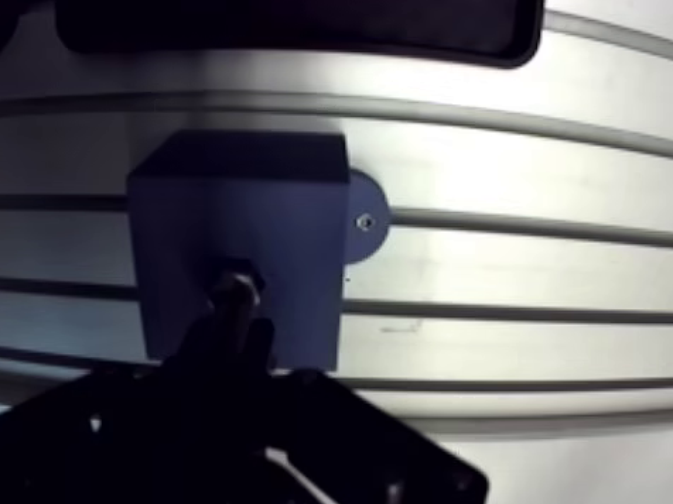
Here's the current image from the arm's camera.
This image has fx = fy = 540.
* **Distance (the surface at (655,120), the surface at (528,89)):** 7.1 centimetres.
* **the surface at (116,218) distance to camera:** 24.8 centimetres.
* **lens-to-surface at (413,240) distance:** 25.4 centimetres.
* **the surface at (3,396) camera depth:** 29.0 centimetres.
* **farther item, the surface at (166,263) vs the surface at (655,120):** The surface at (655,120).
* **distance camera to the surface at (470,468):** 9.4 centimetres.
* **the surface at (166,263) ↔ the surface at (413,240) distance:** 12.1 centimetres.
